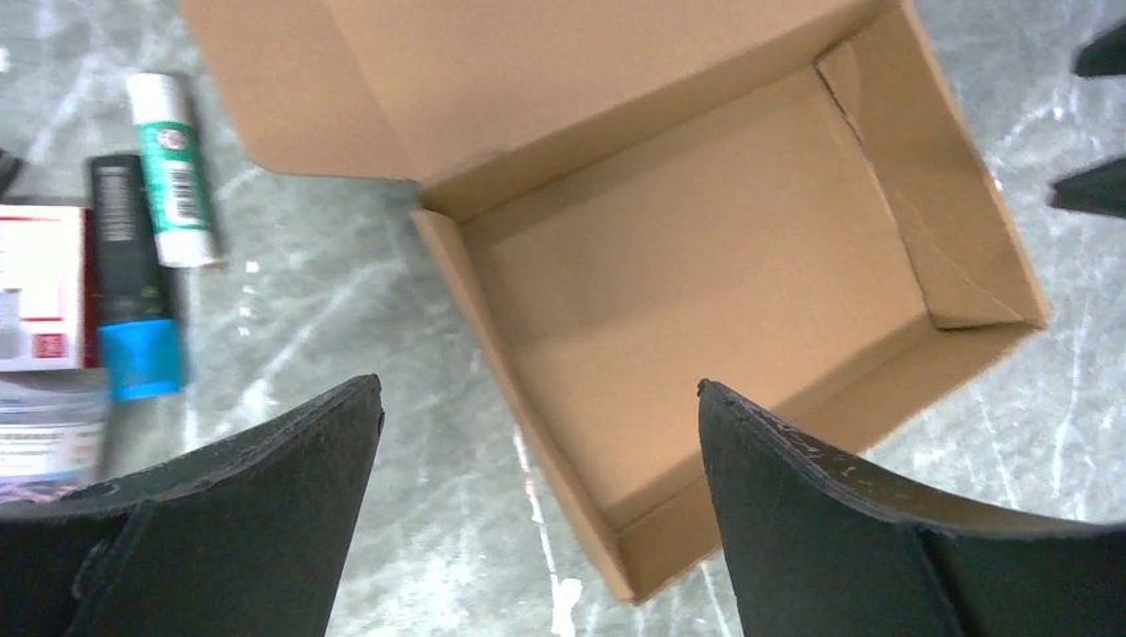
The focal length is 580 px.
Which side edge of the image is the green-and-white tube not close to, left or right?
Answer:
right
If a crop mistakenly cut the green-and-white tube out of the photo, which half was removed, left or right?
Answer:
left
